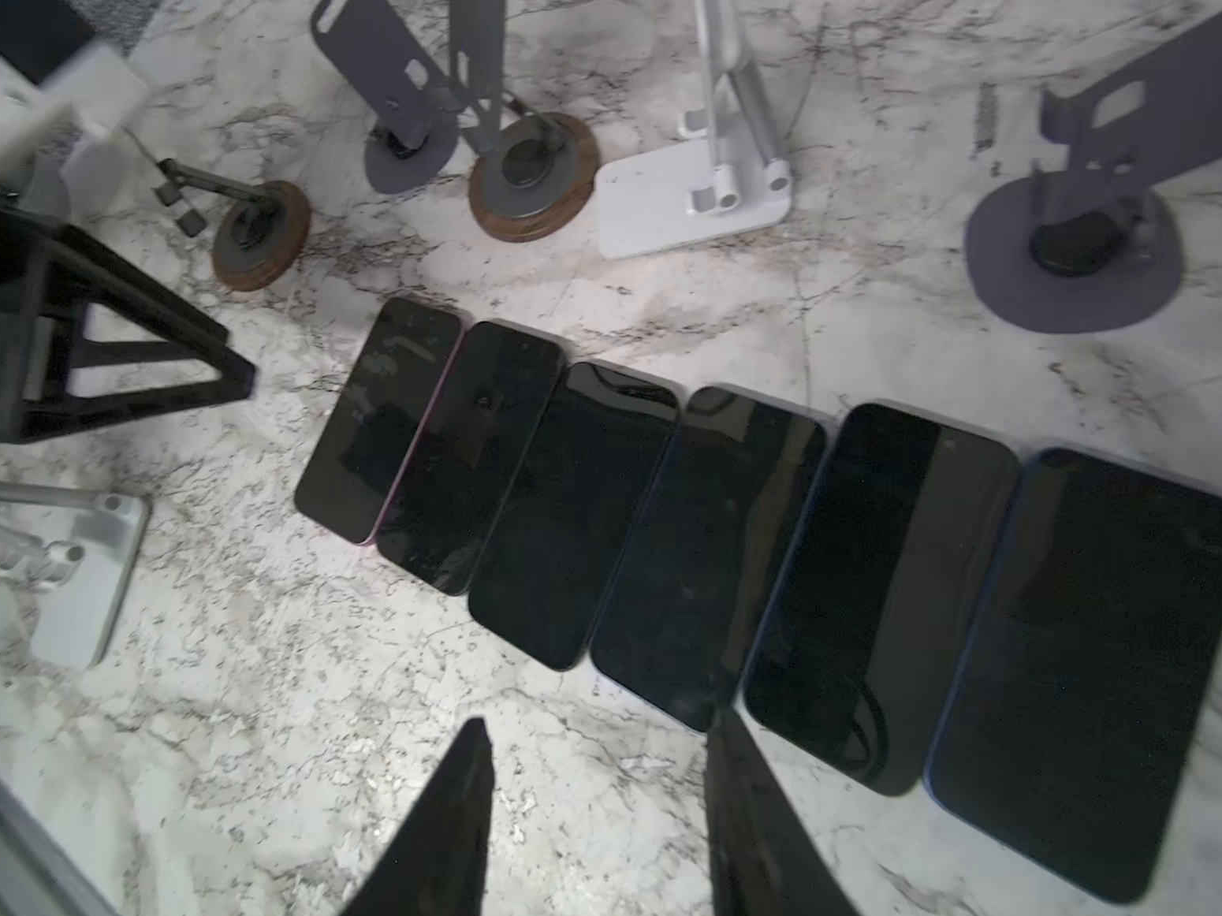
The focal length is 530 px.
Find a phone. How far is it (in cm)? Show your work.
Position in the image: (1065, 737)
Edges: (1028, 855), (1148, 475)
Size in the image = sqrt((1148 - 1028)^2 + (855 - 475)^2) = 398 px
Real size: about 14.4 cm
Distance from the camera = focal length * real size / size in the image = 530 * 14.4 / 398 = 19.2 cm
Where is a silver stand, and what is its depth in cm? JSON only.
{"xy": [76, 570], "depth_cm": 34.0}
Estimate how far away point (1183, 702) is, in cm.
19.0
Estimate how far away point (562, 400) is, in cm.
30.0
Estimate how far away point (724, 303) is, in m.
0.296
